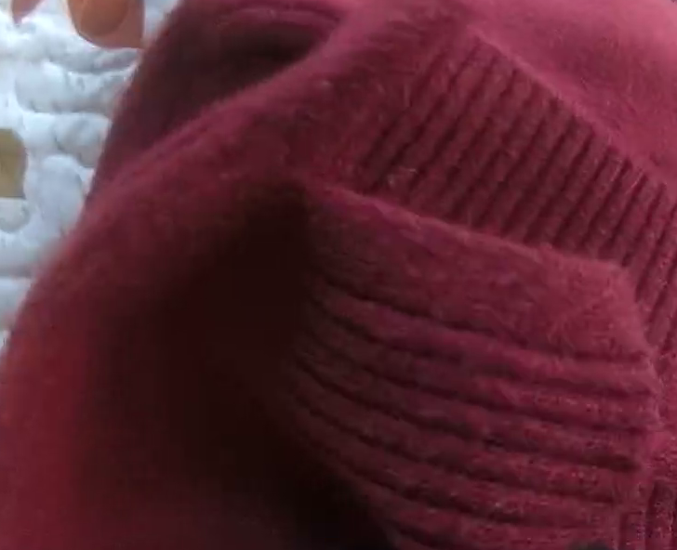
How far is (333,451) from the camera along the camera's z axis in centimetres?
9.7

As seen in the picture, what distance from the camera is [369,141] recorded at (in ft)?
0.333

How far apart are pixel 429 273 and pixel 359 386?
2.2 cm

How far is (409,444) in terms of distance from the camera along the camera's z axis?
87 millimetres

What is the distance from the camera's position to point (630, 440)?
80 mm

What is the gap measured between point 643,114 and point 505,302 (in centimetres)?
11.7

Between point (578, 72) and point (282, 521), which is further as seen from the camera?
point (578, 72)

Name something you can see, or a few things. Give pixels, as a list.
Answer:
- dark red knit sweater (489, 242)

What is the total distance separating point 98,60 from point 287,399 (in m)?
0.125

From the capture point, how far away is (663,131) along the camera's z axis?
158 mm

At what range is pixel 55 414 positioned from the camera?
10.8 cm

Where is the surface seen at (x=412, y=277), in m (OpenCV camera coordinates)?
(0.011, 0.000, 0.088)

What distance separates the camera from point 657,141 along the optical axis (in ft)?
0.515

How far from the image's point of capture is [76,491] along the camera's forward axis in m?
0.110

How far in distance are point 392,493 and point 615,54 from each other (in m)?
0.156

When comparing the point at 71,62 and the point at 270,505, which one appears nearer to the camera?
the point at 270,505

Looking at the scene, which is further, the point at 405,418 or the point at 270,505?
the point at 270,505

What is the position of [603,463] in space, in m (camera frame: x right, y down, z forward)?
(0.042, 0.030, 0.080)
